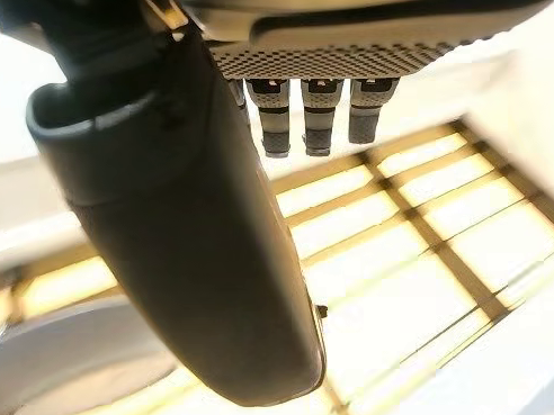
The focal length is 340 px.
viewer distance to the spot at x=319, y=145 - 7 inches
depth reading for the spot at x=190, y=357 - 3 inches
camera range to the spot at x=150, y=168 - 2 inches
the spot at x=319, y=145 to the spot at x=280, y=229 dist - 5 inches
camera-to-spot at x=280, y=229 distance - 3 inches
